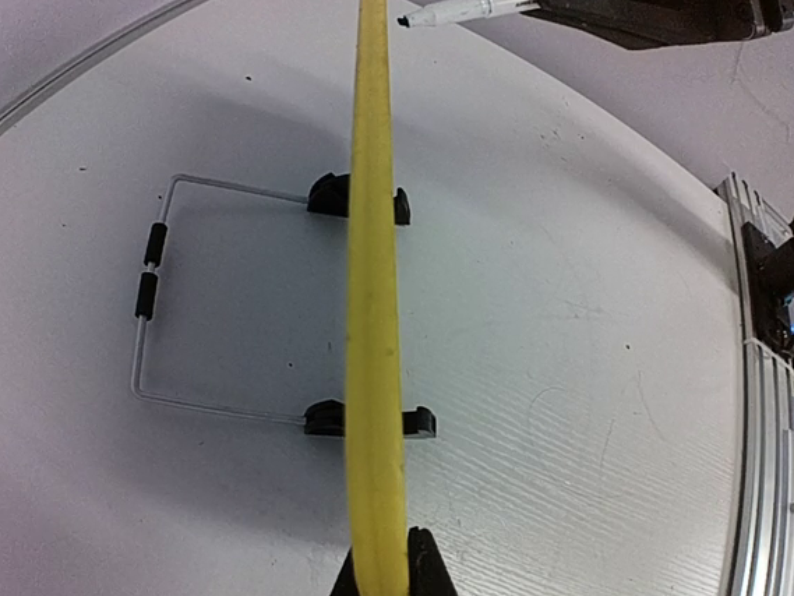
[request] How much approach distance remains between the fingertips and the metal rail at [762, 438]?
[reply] 201 mm.
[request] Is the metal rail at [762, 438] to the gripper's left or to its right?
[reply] Right.
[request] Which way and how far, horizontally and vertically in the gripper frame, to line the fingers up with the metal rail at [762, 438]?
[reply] 350 mm to the right and 181 mm down.
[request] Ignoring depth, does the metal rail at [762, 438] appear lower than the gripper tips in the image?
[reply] No.
